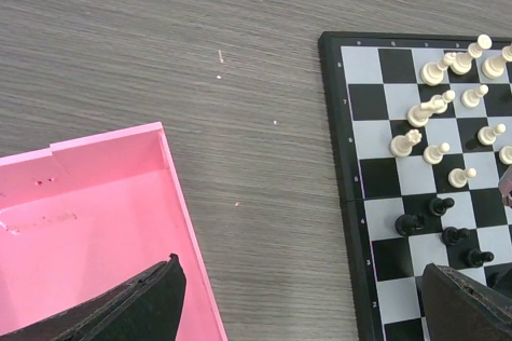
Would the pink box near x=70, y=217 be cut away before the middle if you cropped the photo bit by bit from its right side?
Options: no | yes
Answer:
no
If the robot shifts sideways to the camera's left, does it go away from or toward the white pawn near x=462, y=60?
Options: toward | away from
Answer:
away from
